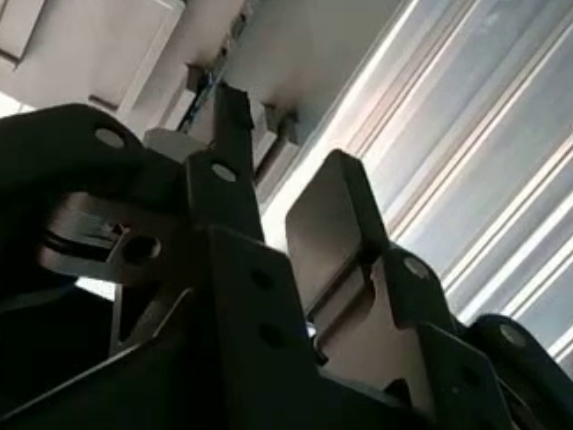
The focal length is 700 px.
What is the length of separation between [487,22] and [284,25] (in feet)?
0.267

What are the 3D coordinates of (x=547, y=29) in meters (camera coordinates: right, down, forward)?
(0.104, -0.075, 0.288)

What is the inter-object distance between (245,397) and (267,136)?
8.13 inches

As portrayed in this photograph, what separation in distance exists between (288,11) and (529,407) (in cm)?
19.6

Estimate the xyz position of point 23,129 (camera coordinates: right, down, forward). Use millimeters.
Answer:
(-40, -13, 103)

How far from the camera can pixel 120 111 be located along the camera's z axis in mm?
280

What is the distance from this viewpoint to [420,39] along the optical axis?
28.7cm

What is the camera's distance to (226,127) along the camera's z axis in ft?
0.452

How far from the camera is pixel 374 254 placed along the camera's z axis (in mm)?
131

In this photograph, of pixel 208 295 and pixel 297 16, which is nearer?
pixel 208 295

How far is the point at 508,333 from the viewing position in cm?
12.7

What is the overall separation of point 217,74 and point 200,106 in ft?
0.057

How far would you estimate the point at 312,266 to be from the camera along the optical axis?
141 mm

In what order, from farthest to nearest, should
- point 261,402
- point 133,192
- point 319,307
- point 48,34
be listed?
point 48,34, point 319,307, point 133,192, point 261,402

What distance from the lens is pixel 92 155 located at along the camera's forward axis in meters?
0.106

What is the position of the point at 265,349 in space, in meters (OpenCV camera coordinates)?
(-0.003, 0.016, 0.083)

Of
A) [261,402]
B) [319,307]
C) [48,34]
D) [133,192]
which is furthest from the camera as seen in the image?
[48,34]

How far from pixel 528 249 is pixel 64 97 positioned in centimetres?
22.7

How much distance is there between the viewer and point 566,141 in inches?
12.48

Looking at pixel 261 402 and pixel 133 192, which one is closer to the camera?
pixel 261 402

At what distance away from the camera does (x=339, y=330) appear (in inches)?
5.00

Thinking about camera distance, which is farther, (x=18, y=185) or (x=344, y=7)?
(x=344, y=7)
